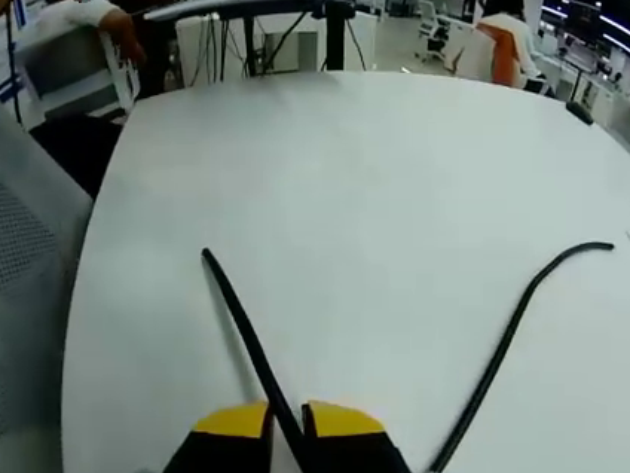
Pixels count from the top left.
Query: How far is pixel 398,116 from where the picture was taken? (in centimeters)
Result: 35.8cm
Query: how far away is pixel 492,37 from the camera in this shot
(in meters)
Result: 1.637m
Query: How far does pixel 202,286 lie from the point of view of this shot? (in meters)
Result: 0.174m
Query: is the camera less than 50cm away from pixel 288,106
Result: yep
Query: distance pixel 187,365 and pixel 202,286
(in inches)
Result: 2.0in
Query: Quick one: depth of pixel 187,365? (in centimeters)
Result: 13.9cm
